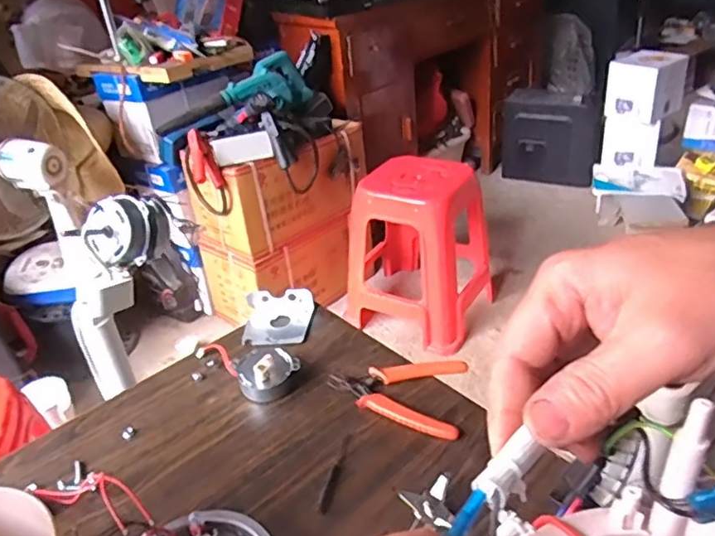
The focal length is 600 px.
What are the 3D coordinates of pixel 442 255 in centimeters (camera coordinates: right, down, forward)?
(22.2, -3.2, 156.6)

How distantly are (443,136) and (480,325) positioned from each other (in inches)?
34.49

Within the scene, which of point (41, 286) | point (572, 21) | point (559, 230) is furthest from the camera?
point (572, 21)

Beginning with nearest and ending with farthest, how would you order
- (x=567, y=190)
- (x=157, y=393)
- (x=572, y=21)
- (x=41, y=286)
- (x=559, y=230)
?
(x=157, y=393) < (x=41, y=286) < (x=559, y=230) < (x=567, y=190) < (x=572, y=21)

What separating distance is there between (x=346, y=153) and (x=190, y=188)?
0.447 meters

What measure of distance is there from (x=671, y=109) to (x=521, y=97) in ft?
1.774

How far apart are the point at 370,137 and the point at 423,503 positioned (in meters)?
2.210

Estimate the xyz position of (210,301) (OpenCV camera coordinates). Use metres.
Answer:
(-0.443, 0.103, 1.817)

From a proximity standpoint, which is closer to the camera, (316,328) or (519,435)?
(519,435)

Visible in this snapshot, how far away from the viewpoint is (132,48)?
1533 mm

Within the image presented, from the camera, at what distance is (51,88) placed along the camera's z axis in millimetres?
1505

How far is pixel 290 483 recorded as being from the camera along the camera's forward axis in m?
0.468

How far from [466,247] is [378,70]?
2.776 feet

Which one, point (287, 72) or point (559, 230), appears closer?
point (287, 72)

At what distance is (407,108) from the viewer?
2.118m

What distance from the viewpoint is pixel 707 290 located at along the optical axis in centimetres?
21.1

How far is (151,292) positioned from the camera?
182.0 cm

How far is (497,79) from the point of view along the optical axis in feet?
7.835

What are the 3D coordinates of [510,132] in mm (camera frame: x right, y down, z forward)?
(616, -546, 2418)

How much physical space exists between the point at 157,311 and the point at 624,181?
5.083 ft

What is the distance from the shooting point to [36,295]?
156.7 centimetres

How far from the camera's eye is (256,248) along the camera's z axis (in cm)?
159.6

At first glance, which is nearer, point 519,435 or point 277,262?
point 519,435
